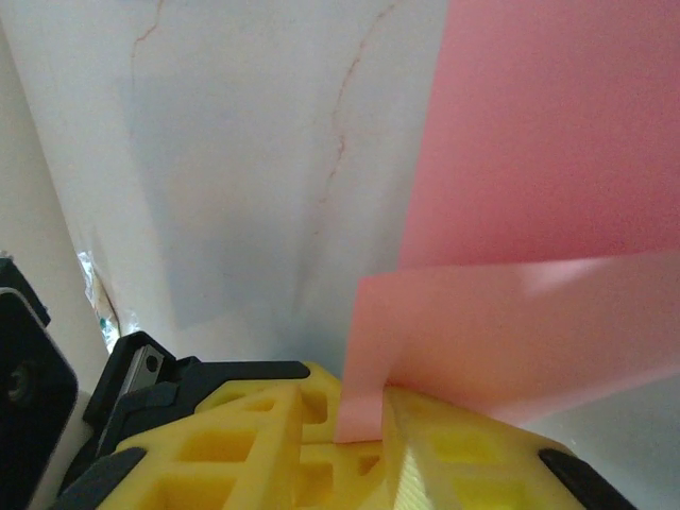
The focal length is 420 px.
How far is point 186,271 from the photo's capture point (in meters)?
0.241

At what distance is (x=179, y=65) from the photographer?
175 mm

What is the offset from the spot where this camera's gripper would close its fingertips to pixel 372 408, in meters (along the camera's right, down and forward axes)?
(0.007, 0.004, 0.008)

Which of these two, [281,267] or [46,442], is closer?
[46,442]

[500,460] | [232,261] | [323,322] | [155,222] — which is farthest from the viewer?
[155,222]

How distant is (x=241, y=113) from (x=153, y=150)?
102 mm

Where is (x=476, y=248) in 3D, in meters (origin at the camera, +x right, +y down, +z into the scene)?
(0.030, -0.002, 0.092)

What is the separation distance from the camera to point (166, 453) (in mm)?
63

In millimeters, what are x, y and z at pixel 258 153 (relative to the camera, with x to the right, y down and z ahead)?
(-28, -36, 148)

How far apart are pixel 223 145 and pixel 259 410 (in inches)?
4.58

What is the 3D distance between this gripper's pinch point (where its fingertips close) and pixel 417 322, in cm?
2.7

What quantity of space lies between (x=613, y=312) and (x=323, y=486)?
3.16 inches

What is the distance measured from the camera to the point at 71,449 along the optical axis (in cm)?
12.5

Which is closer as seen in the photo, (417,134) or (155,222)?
(417,134)

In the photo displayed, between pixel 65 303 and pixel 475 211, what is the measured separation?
66.6 centimetres

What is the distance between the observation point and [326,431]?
11.5 centimetres

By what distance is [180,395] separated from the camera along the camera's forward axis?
12.5cm

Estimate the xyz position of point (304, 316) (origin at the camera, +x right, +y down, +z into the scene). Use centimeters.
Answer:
(-1.2, 2.3, 15.5)

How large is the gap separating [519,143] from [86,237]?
497 millimetres

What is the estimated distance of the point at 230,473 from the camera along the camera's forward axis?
0.059 meters

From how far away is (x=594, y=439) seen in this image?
0.272 feet

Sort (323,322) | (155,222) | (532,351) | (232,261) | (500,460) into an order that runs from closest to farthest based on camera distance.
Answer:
(500,460)
(532,351)
(323,322)
(232,261)
(155,222)

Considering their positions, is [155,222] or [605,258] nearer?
[605,258]

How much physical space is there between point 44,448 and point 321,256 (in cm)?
8.8

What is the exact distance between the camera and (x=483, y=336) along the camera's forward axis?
0.092 metres

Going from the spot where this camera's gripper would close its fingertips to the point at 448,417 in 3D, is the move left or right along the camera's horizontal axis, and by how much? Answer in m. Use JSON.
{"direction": "right", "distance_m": 0.019}

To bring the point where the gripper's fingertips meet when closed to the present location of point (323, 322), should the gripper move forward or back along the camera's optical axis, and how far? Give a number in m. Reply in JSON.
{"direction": "forward", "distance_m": 0.052}
